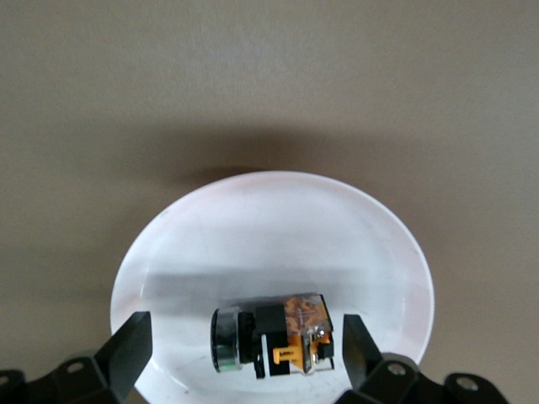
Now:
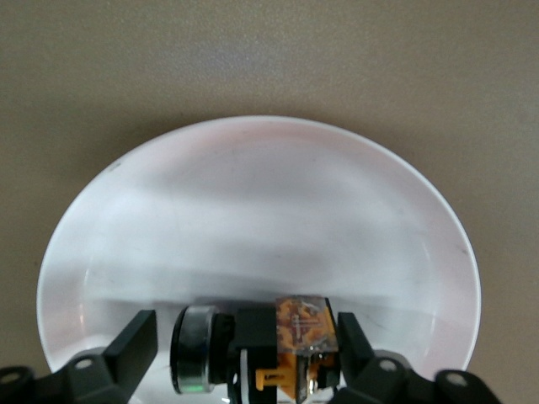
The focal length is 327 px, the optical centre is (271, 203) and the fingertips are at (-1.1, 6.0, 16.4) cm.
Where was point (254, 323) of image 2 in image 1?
[268, 316]
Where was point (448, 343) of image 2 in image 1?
[415, 322]
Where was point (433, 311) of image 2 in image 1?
[402, 297]
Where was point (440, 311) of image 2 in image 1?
[406, 297]
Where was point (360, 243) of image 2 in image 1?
[342, 251]
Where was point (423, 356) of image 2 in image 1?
[399, 332]
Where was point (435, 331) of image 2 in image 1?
[405, 312]
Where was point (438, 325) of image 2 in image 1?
[406, 307]
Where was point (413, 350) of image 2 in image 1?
[391, 329]
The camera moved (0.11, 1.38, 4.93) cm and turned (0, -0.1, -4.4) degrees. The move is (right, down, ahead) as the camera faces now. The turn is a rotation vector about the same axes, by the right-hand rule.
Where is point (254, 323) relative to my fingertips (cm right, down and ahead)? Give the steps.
Match in image 1: (268, 316)
Lens distortion: small
Without the rotation = (268, 316) rotated by (0, 0.1, 4.4) degrees = (260, 315)
Parallax in y = 315 − 323 = -8 px, too small to triangulate
Depth by eye ≈ 13.4 cm
Right of the camera = (x − centre x) × depth ÷ focal length = (254 − 271) × 13.4 ÷ 327 = -0.7 cm
Down from the camera = (y − centre y) × depth ÷ focal length = (323 − 203) × 13.4 ÷ 327 = 4.9 cm
Offset = (right, down, depth) − fingertips = (-0.7, 4.9, 13.4) − (-1.1, 6.0, 16.4) = (0.4, -1.1, -3.0) cm
Between the fingers? maybe
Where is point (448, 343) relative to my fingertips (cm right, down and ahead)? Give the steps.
Match in image 1: (415, 322)
Lens distortion: small
Without the rotation = (415, 322) rotated by (0, 0.1, 4.4) degrees = (406, 333)
Parallax in x = 406 − 448 = -42 px
Pixels from centre = 406 − 271 = 135 px
Depth = (focal length × move right − pixels from centre × move ahead) ÷ parallax = (327 × 0.11 − 135 × 4.93) ÷ (-42) = (35.97 − 665.55) ÷ (-42) = -629.58 ÷ (-42) = 15.0 cm
Right of the camera = (x − centre x) × depth ÷ focal length = (448 − 271) × 15.0 ÷ 327 = 8.1 cm
Down from the camera = (y − centre y) × depth ÷ focal length = (343 − 203) × 15.0 ÷ 327 = 6.4 cm
Offset = (right, down, depth) − fingertips = (8.1, 6.4, 15.0) − (-1.1, 6.0, 16.4) = (9.2, 0.4, -1.4) cm
Between the fingers? no
